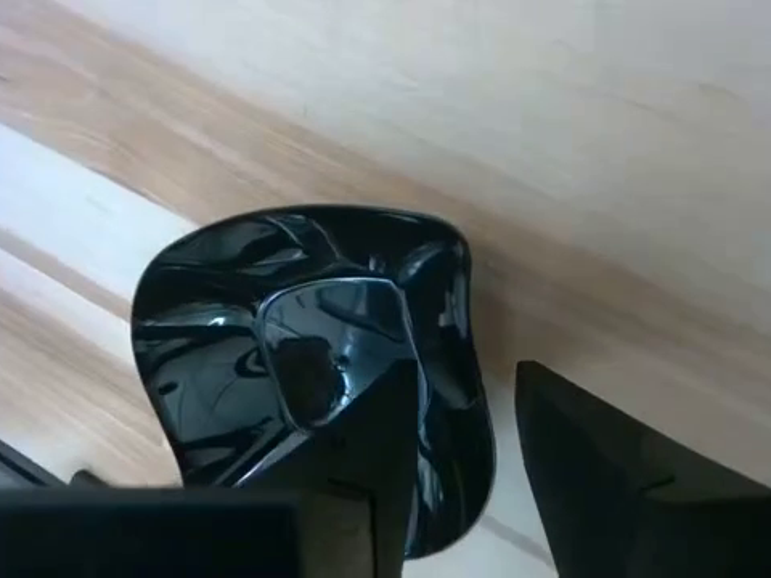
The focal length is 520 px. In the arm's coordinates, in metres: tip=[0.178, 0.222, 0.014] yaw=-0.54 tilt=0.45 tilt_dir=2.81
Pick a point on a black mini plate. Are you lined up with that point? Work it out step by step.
Black mini plate: at (307, 370)
Where the gripper would land: (467, 383)
Offset right in the picture ≈ -0.032 m
Offset up in the picture ≈ 0.001 m
Picture right, in the arm's axes = (cos(yaw), sin(yaw)) = (cos(-0.54), sin(-0.54)) = (0.858, -0.514)
Picture up, in the arm's axes = (-sin(yaw), cos(yaw)) = (0.514, 0.858)
Move = offset right × picture right + offset up × picture up = -0.032 × (0.858, -0.514) + 0.001 × (0.514, 0.858) = (-0.027, 0.017) m
Goal = tip + move = (0.178, 0.222) + (-0.027, 0.017) = (0.151, 0.239) m
Length of the move = √((-0.027)² + 0.017²) = 0.032 m
Lined up (within 0.02 m)? 0.032 ≥ 0.02, so no
